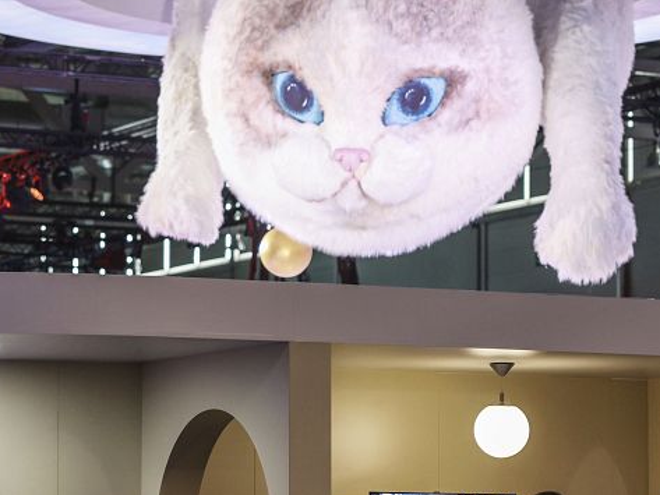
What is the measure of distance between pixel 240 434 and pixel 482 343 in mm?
2056

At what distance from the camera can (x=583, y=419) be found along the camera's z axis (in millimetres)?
10279

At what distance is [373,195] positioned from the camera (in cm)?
699

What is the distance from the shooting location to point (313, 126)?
22.7ft

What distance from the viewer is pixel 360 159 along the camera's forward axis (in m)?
6.87

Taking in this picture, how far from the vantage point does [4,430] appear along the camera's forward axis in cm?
938

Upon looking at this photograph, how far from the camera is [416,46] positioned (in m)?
6.77

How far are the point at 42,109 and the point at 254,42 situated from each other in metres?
18.2

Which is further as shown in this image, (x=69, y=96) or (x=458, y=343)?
(x=69, y=96)

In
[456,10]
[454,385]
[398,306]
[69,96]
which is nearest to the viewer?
[456,10]

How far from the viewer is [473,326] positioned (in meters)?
8.34

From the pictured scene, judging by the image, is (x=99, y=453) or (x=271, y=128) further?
(x=99, y=453)

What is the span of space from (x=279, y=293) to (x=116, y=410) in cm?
191

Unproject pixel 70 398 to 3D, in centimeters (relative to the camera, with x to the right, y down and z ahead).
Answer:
(-126, 73, 951)

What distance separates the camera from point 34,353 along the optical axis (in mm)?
9015

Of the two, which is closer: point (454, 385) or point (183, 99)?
point (183, 99)

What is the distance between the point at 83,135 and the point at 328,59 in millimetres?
15108

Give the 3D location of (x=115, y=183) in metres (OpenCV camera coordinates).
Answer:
(-2.98, -0.89, 27.37)

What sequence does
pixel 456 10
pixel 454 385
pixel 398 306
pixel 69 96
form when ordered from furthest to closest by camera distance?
pixel 69 96, pixel 454 385, pixel 398 306, pixel 456 10

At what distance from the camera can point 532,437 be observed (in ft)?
33.3

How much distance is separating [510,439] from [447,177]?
2.95 m

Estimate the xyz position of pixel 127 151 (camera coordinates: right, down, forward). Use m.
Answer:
(-2.31, -1.10, 22.47)

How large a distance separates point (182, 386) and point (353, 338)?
1.32 m
